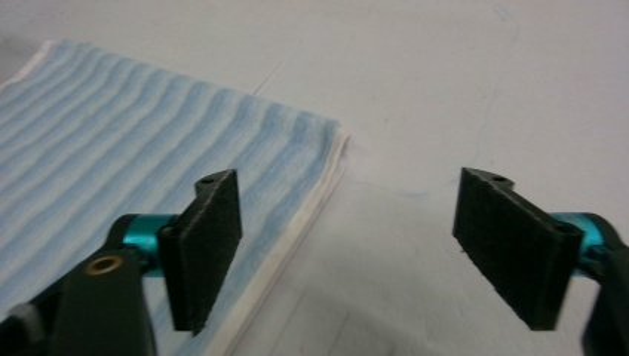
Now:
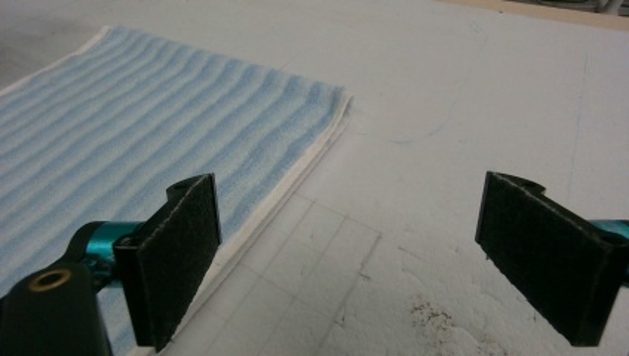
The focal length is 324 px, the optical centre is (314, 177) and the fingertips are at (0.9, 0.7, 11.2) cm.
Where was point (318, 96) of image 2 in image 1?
[305, 132]
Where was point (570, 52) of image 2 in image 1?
out of view
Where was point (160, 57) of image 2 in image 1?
[112, 81]
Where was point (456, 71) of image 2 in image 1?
[481, 82]
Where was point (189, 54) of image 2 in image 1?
[145, 76]
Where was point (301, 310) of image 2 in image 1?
out of view
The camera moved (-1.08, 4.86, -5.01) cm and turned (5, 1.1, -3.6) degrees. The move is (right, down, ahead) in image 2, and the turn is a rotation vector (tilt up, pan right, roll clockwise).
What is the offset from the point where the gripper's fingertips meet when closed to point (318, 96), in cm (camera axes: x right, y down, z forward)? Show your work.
In image 1: (305, 132)
Lens distortion: small
With the camera's turn undone = (305, 132) rotated by (-5, -1.1, 3.6) degrees = (301, 160)
Disparity in y = 160 - 96 = 64 px
Pixels from centre = 160 - 177 = -17 px
Depth = (focal length × move down - pixels from centre × move ahead) / disparity = (324 × 4.86 - (-17) × (-5.01)) / 64 = (1574.64 - 85.17) / 64 = 1489.47 / 64 = 23.3 cm
Right of the camera = (x - centre x) × depth / focal length = (318 - 314) × 23.3 / 324 = 0.3 cm
Down from the camera = (y - centre y) × depth / focal length = (96 - 177) × 23.3 / 324 = -5.8 cm
Offset = (right, down, depth) - fingertips = (0.3, -5.8, 23.3) - (0.9, 0.7, 11.2) = (-0.6, -6.5, 12.1) cm
Would closing now pinch that exact spot? no
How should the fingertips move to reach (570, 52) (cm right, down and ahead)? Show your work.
In image 1: out of view, so can't triangulate
Estimated depth ≈ 24.3 cm
Right of the camera ≈ 19.5 cm
Down from the camera ≈ -9.5 cm
Offset = (right, down, depth) - fingertips = (19.5, -9.5, 24.3) - (0.9, 0.7, 11.2) = (18.6, -10.2, 13.1) cm
Would closing now pinch that exact spot? no
